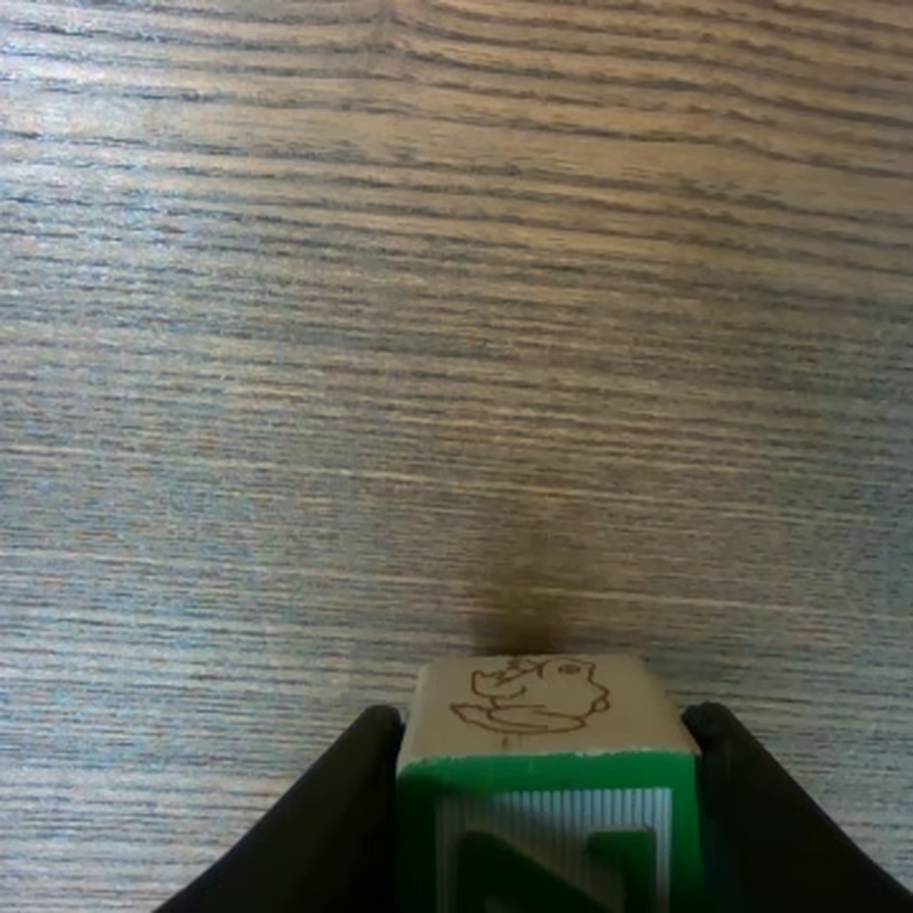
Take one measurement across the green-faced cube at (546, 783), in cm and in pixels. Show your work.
Actual size ~ 2.8 cm
Edge pixels: (399, 783), (693, 783)
Size in the image = 693 - 399 = 294 px
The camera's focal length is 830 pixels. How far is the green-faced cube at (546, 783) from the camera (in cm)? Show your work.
Depth = focal length * actual size / size in the image = 830 * 2.8 / 294 = 7.9 cm
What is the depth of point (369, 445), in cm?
11.1
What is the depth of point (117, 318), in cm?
10.5
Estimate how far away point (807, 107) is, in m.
0.10
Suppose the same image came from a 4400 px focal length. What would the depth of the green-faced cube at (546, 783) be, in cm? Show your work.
Depth = focal length * actual size / size in the image = 4400 * 2.8 / 294 = 41.9 cm
